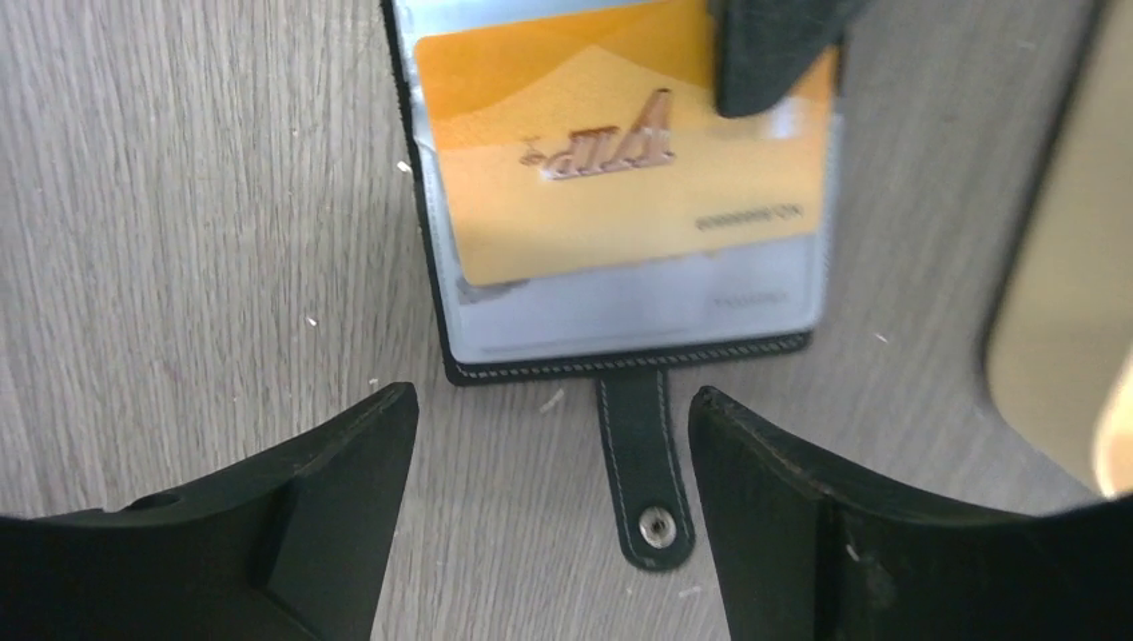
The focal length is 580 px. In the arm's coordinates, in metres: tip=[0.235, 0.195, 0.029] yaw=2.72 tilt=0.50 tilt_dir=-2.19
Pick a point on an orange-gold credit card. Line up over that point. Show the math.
Orange-gold credit card: pixel (616, 160)
Going straight down, the gripper lands at: (546, 388)
Gap right in the picture ≈ 0.016 m
Gap up in the picture ≈ 0.060 m
Picture right, in the arm's axes = (cos(yaw), sin(yaw)) = (cos(2.72), sin(2.72)) = (-0.912, 0.409)
Picture up, in the arm's axes = (-sin(yaw), cos(yaw)) = (-0.409, -0.912)
Move = gap right · picture right + gap up · picture up = 0.016 · (-0.912, 0.409) + 0.060 · (-0.409, -0.912) = (-0.039, -0.048) m
New position = tip + move = (0.235, 0.195) + (-0.039, -0.048) = (0.196, 0.147) m
Distance to move = √((-0.039)² + (-0.048)²) = 0.062 m
Lined up before the move (within 0.02 m)? 0.062 ≥ 0.02, so no
